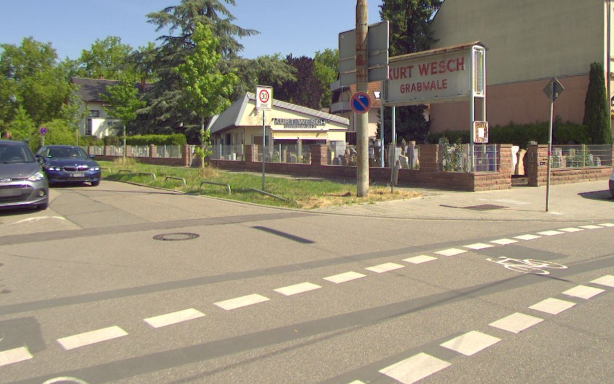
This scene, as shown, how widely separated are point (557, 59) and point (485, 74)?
188 inches

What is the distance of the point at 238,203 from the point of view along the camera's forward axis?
12.3m

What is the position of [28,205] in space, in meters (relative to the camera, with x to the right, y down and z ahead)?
(-6.26, 0.28, 11.43)

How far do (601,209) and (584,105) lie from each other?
52.8 ft

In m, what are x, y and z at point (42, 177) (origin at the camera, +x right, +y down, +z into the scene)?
(-8.90, -0.47, 17.00)

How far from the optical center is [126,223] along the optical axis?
9.21 m

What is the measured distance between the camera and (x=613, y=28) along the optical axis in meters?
25.9

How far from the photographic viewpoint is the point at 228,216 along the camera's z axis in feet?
33.3

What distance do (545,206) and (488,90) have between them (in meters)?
21.0

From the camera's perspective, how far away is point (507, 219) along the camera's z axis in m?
10.1

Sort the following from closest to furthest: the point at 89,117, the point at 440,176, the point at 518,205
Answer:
the point at 518,205, the point at 440,176, the point at 89,117

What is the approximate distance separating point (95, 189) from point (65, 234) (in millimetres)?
8266

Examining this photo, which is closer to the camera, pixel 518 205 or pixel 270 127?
pixel 518 205

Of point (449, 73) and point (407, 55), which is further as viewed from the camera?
point (407, 55)

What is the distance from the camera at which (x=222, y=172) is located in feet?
73.1

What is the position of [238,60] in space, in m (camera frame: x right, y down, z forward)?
(-8.59, -15.67, 61.50)

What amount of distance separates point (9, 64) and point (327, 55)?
80727 mm

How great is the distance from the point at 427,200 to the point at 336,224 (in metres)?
4.35

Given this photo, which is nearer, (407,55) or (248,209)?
(248,209)

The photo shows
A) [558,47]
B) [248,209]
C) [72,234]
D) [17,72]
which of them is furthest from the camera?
[17,72]

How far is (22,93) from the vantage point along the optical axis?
74781 mm

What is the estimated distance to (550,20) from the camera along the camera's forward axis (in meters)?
28.3

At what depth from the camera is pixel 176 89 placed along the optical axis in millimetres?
19143
